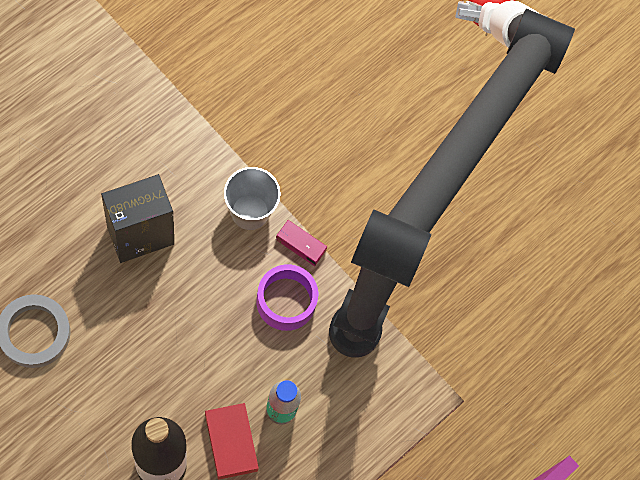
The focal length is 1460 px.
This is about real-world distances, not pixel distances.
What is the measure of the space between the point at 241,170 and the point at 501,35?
0.524 meters

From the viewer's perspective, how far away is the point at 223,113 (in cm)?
330.2

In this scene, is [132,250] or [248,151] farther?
[248,151]

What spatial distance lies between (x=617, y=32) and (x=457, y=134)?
6.248 ft

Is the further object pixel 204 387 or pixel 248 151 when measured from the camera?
pixel 248 151

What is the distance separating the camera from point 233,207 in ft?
7.658

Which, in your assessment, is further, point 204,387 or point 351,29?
point 351,29

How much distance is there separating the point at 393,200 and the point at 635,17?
755mm

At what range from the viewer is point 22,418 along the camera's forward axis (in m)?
2.208

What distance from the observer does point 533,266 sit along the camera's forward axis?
3252 mm

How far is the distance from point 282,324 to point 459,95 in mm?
1265

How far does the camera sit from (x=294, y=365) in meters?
2.268

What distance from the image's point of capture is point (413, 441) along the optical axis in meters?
2.247

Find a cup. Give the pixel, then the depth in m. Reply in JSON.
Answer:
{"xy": [251, 197], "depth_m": 2.342}

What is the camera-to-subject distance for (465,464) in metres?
3.104

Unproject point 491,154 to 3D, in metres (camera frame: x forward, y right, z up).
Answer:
(3.326, 0.390, 0.195)

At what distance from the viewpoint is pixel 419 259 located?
1.515 m

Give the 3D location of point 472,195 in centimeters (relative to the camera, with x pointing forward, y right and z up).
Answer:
(329.2, 34.4, 10.0)

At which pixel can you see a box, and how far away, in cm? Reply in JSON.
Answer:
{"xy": [301, 243], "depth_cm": 230.3}
